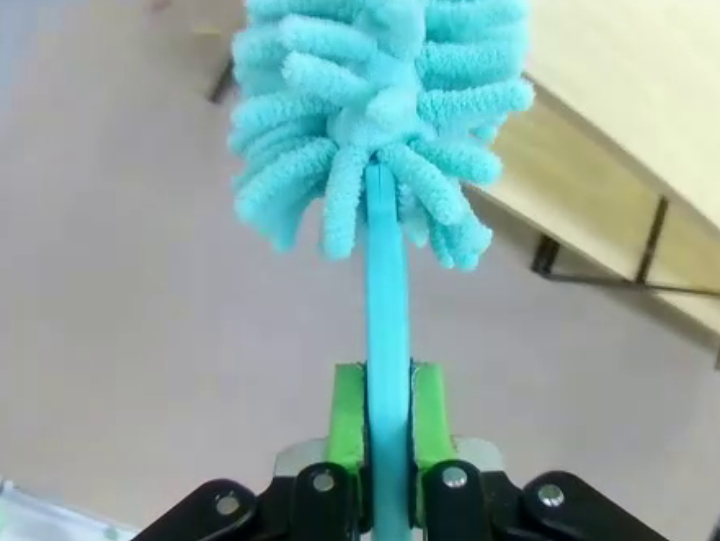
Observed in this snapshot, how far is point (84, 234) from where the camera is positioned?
49.8 cm

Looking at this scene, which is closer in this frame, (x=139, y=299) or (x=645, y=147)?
(x=645, y=147)

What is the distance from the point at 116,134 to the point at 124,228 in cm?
8.5

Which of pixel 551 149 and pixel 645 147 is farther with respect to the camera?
pixel 551 149

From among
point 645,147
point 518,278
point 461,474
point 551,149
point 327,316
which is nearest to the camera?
point 461,474

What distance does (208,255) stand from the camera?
0.54 m

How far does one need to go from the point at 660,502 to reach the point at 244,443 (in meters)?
0.64

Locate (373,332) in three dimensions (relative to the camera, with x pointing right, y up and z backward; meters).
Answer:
(0.003, -0.013, -0.128)

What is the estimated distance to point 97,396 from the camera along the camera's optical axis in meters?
0.51

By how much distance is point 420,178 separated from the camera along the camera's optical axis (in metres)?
0.12

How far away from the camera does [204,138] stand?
527 millimetres

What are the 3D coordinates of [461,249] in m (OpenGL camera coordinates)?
(0.023, 0.005, -0.132)

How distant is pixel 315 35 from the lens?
112mm

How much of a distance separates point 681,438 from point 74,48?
93.2 centimetres

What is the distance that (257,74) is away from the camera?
0.12 m

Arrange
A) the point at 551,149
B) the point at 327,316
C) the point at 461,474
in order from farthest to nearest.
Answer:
the point at 327,316 > the point at 551,149 > the point at 461,474

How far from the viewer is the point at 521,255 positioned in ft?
2.14

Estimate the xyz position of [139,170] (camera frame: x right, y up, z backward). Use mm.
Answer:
(-201, 89, -510)

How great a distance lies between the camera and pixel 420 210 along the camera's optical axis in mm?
131

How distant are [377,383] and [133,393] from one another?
463mm

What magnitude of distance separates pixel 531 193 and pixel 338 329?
0.23m

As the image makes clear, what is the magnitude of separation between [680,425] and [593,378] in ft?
0.71

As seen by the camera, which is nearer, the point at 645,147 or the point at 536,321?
the point at 645,147
